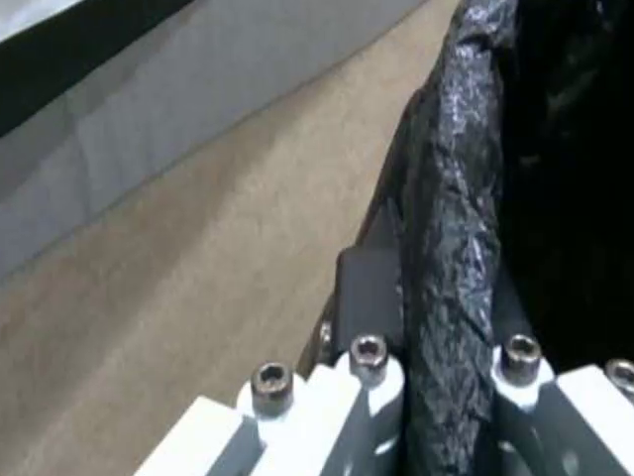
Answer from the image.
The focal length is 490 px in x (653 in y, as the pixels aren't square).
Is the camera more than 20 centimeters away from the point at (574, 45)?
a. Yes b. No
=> b
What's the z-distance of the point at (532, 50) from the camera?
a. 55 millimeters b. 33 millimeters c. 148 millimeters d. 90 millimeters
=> c
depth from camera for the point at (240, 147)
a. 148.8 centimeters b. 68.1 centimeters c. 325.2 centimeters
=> b
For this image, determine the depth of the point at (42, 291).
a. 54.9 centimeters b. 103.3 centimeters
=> a
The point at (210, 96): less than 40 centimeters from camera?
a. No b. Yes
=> a
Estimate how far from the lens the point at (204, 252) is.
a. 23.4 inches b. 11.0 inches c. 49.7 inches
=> a
